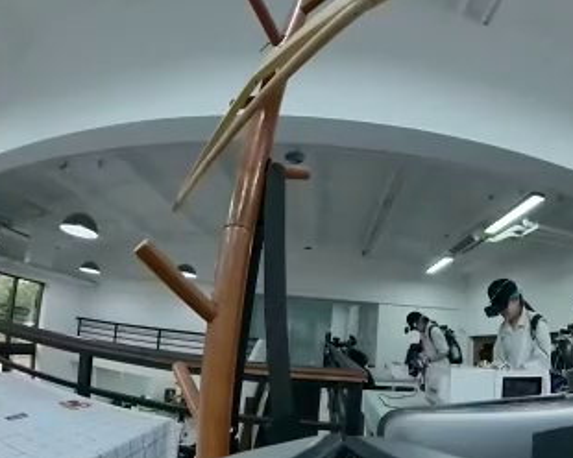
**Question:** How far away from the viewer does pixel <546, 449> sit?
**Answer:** 4.8 centimetres.

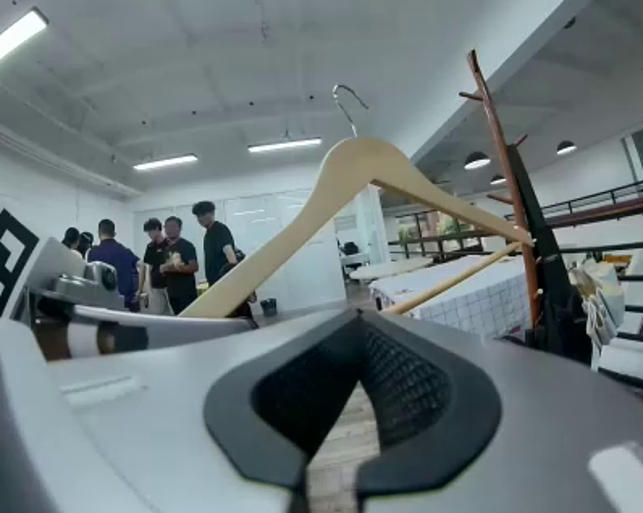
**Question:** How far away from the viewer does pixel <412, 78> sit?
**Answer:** 226.6 centimetres.

